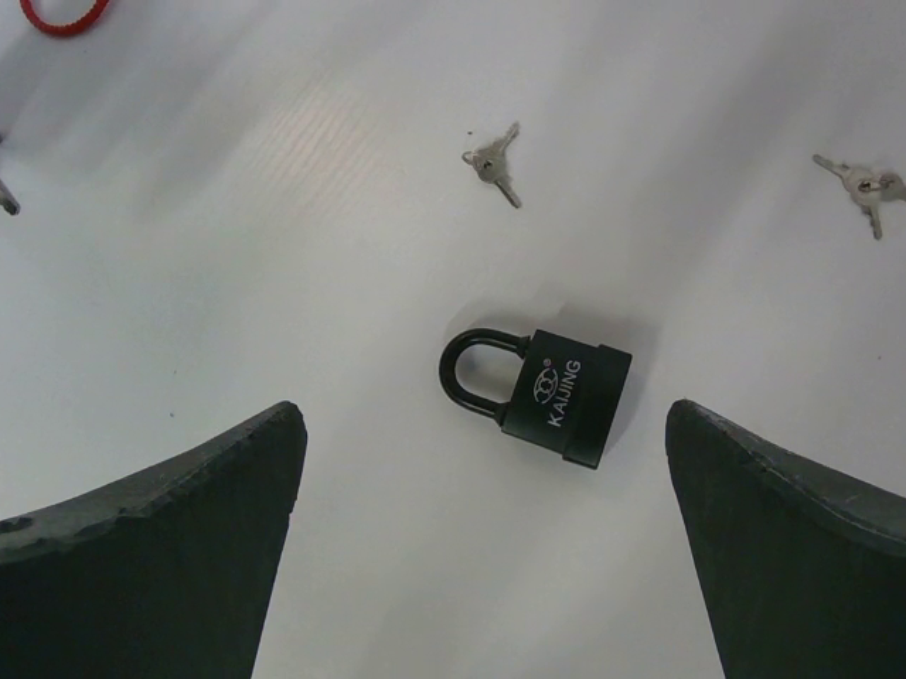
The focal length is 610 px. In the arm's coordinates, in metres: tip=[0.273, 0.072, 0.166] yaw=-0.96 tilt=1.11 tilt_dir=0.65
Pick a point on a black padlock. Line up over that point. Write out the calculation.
Black padlock: at (557, 413)
Going straight down, the gripper lands at: (510, 447)
Offset right in the image ≈ 0.023 m
Offset up in the image ≈ 0.014 m
Image right, in the arm's axes = (cos(yaw), sin(yaw)) = (cos(-0.96), sin(-0.96)) = (0.574, -0.819)
Image up, in the arm's axes = (-sin(yaw), cos(yaw)) = (0.819, 0.574)
Move = offset right * image right + offset up * image up = 0.023 * (0.574, -0.819) + 0.014 * (0.819, 0.574) = (0.025, -0.011) m
Goal = tip + move = (0.273, 0.072) + (0.025, -0.011) = (0.298, 0.061) m
Length of the move = sqrt(0.025^2 + (-0.011)^2) = 0.027 m
Lined up already (within 0.02 m)? 0.027 >= 0.02, so no
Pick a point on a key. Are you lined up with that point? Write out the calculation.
Key: at (486, 159)
Going straight down, the gripper lands at: (510, 447)
Offset right in the image ≈ -0.010 m
Offset up in the image ≈ 0.156 m
Image right, in the arm's axes = (cos(yaw), sin(yaw)) = (cos(-0.96), sin(-0.96)) = (0.574, -0.819)
Image up, in the arm's axes = (-sin(yaw), cos(yaw)) = (0.819, 0.574)
Move = offset right * image right + offset up * image up = -0.010 * (0.574, -0.819) + 0.156 * (0.819, 0.574) = (0.122, 0.098) m
Goal = tip + move = (0.273, 0.072) + (0.122, 0.098) = (0.395, 0.170) m
Length of the move = sqrt(0.122^2 + 0.098^2) = 0.156 m
Lined up (within 0.02 m)? 0.156 >= 0.02, so no
